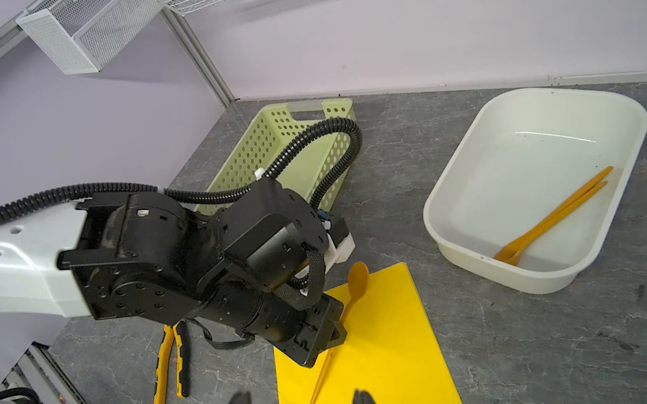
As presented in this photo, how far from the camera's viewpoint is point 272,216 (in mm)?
222

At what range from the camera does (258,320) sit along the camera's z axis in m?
0.28

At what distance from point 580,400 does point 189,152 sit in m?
0.90

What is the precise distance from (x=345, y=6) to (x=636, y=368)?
0.62 meters

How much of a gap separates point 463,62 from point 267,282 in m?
0.54

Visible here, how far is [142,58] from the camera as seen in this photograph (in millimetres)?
768

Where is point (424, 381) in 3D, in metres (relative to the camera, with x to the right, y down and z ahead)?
(0.108, 0.182, 0.353)

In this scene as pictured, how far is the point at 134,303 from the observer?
0.680 ft

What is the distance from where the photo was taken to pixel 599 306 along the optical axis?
342 millimetres

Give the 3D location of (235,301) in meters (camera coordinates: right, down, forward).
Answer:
(-0.072, 0.076, 0.258)

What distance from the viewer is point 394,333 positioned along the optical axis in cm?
39.4

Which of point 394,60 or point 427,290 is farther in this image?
point 394,60

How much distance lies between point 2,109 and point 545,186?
0.88m

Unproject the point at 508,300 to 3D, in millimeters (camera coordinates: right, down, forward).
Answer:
(203, 104, 376)

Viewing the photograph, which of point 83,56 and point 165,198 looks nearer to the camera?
point 165,198

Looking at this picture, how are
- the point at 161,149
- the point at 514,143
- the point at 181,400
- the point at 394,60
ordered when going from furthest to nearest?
1. the point at 161,149
2. the point at 394,60
3. the point at 514,143
4. the point at 181,400

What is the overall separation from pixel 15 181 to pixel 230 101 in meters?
0.55

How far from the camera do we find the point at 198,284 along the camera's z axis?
225 mm

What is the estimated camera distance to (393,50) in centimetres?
64.6

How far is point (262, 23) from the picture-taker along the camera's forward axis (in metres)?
0.73

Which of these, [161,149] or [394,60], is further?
[161,149]

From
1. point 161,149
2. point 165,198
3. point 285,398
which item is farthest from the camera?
point 161,149

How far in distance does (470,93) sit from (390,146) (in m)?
0.16
